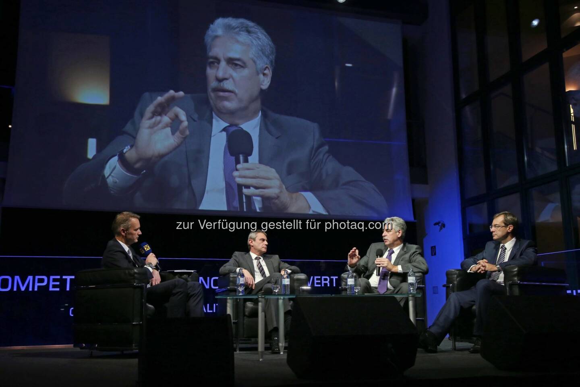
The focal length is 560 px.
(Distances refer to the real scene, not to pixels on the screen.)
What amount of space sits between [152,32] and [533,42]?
4.59 meters

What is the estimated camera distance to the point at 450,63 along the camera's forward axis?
816 centimetres

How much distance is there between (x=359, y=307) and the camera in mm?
2736

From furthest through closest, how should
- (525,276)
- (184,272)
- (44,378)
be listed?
1. (184,272)
2. (525,276)
3. (44,378)

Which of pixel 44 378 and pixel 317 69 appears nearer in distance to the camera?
pixel 44 378

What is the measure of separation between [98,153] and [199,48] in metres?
1.84

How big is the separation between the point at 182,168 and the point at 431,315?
14.1ft

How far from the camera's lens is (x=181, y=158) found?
6.79 metres

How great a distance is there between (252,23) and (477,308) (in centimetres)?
484

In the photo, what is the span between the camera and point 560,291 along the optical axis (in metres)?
4.29

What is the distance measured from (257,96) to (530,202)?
3564 millimetres

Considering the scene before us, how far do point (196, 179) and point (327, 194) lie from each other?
5.47ft

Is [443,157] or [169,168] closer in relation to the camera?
[169,168]

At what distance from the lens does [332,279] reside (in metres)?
7.34

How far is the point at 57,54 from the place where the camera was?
21.6 ft

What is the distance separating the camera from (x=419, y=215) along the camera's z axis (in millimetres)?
8703

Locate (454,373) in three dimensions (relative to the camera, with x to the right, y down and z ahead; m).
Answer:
(0.81, 0.88, 2.76)

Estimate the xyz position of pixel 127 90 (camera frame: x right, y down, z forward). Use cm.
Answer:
(-195, -124, 675)

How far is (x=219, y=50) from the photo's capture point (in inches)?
281

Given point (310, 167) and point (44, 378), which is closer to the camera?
point (44, 378)

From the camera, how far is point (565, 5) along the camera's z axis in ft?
20.0

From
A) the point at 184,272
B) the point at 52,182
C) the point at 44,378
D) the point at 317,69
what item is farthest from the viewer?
the point at 317,69

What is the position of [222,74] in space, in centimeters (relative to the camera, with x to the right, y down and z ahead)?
(-85, -149, 709)
